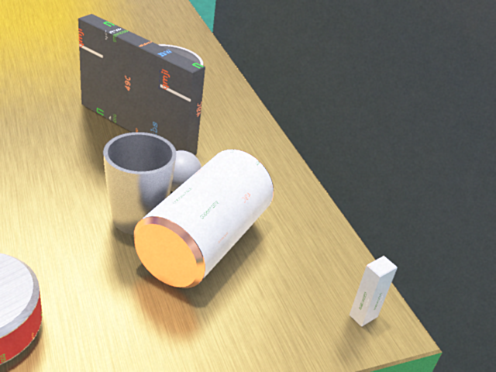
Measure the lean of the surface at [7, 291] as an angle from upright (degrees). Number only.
90
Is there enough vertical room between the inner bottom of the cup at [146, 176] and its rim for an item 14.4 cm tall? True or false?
False.
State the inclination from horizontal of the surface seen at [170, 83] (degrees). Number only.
90
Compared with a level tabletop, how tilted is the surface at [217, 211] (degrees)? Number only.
35
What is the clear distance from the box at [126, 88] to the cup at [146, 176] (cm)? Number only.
6.8
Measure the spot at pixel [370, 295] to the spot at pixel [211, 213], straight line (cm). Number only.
13.6
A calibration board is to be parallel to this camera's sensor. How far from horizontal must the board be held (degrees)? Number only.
53
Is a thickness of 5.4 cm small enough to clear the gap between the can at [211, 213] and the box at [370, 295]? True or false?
True.
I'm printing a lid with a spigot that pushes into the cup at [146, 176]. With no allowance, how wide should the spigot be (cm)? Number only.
5.3
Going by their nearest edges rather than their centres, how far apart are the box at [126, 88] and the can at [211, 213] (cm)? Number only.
5.6
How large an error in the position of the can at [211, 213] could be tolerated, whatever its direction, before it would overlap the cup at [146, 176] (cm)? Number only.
0.5
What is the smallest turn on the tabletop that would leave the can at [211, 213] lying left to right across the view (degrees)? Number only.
61
